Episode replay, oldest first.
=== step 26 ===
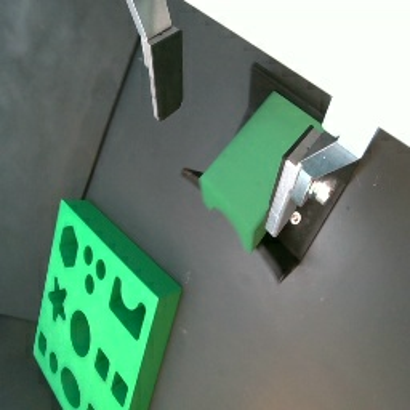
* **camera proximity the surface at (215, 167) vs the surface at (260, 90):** The surface at (215, 167).
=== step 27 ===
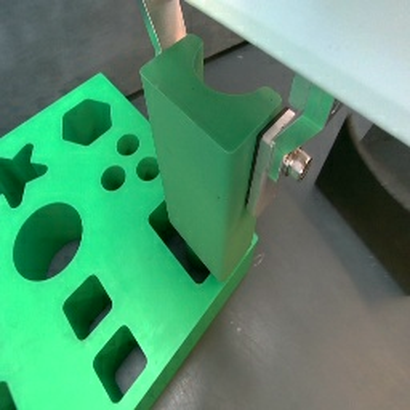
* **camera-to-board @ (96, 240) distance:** 198 mm.
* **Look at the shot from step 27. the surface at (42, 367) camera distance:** 160 mm.
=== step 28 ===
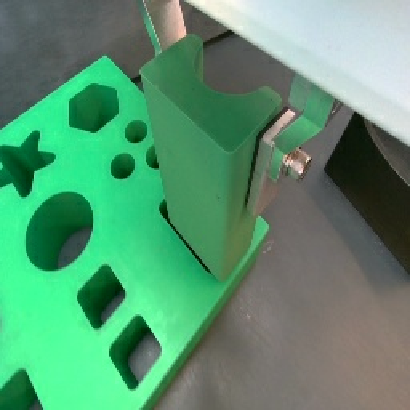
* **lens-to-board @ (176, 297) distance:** 179 mm.
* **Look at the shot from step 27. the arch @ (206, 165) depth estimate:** 117 mm.
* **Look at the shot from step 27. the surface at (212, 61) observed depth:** 380 mm.
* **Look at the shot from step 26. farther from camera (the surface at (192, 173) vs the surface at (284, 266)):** The surface at (192, 173).
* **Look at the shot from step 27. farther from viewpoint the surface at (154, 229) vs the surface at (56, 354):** The surface at (154, 229).
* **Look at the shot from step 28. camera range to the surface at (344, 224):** 257 mm.
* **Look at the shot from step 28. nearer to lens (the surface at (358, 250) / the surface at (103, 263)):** The surface at (103, 263).
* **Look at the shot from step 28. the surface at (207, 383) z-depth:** 202 mm.
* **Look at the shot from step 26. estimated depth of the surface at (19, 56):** 359 mm.
